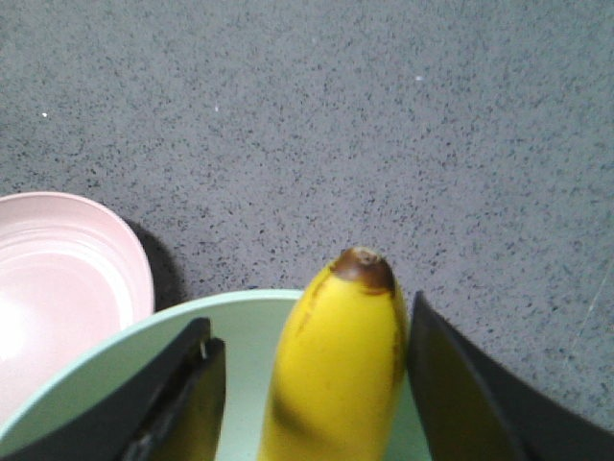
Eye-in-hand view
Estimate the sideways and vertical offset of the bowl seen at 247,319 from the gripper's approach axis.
Left by 23 millimeters / down by 22 millimeters
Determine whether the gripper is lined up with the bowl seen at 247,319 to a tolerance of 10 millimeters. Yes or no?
No
